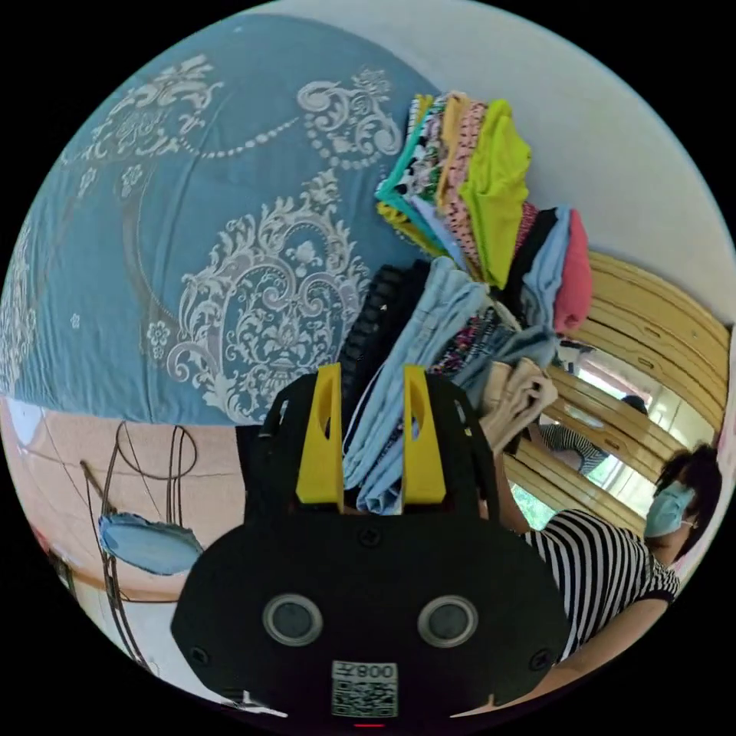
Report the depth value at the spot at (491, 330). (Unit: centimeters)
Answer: The distance between the lens and the spot at (491, 330) is 27.1 centimeters.
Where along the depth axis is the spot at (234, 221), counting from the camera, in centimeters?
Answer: The z-distance from the camera to the spot at (234, 221) is 24.4 centimeters.
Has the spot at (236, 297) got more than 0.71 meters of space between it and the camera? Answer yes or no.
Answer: no
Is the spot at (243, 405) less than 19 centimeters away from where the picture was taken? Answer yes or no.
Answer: no
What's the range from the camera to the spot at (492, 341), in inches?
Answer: The z-distance from the camera to the spot at (492, 341) is 10.5 inches.
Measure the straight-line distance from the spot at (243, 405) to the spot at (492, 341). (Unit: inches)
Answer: From the spot at (243, 405) to the spot at (492, 341) it is 17.8 inches.
